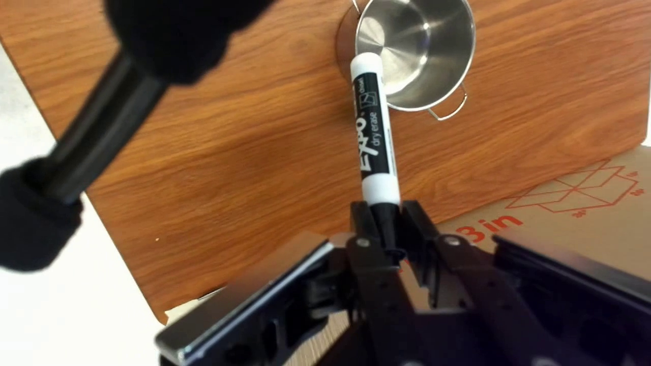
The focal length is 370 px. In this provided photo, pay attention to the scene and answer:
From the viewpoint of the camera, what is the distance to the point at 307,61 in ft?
1.06

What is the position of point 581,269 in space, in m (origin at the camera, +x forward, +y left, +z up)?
(0.108, -0.073, -0.025)

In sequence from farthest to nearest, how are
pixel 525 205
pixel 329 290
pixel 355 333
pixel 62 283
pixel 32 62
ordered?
pixel 525 205, pixel 62 283, pixel 32 62, pixel 329 290, pixel 355 333

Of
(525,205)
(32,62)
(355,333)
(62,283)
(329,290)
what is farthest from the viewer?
(525,205)

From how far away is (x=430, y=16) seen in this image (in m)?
0.32

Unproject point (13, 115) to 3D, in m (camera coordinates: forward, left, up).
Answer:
(0.286, 0.239, 0.053)

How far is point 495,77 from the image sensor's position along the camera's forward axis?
0.37m

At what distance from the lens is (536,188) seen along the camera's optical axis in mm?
426

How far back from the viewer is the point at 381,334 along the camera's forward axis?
3.15 inches

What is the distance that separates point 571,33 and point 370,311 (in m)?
0.42

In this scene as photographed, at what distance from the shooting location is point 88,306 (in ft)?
1.15

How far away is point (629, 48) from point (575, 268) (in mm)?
422

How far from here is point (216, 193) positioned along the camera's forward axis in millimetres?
340

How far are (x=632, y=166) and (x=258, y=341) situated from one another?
489mm

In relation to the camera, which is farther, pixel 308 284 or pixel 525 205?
pixel 525 205

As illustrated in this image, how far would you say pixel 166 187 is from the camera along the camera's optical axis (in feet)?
1.07

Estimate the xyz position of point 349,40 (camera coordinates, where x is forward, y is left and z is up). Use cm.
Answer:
(31.0, -1.9, 11.9)

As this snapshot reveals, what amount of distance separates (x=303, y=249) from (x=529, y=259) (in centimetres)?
7.0

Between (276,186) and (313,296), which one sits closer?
(313,296)

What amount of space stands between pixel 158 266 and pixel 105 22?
0.689ft

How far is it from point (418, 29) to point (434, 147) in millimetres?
115

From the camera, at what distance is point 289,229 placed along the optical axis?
0.37 m

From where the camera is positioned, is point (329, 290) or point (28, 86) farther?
point (28, 86)
